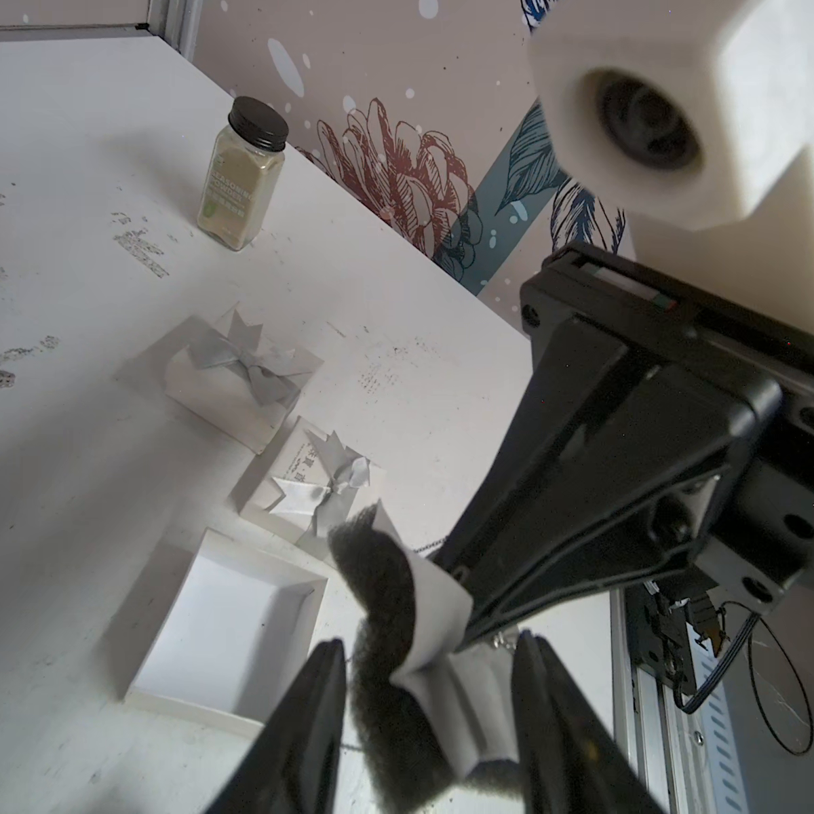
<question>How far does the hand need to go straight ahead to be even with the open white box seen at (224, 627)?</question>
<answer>10.4 centimeters</answer>
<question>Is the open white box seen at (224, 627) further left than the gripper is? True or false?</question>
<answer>true</answer>
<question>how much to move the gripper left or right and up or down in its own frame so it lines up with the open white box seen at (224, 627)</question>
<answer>left: 11.0 centimeters / down: 12.4 centimeters</answer>
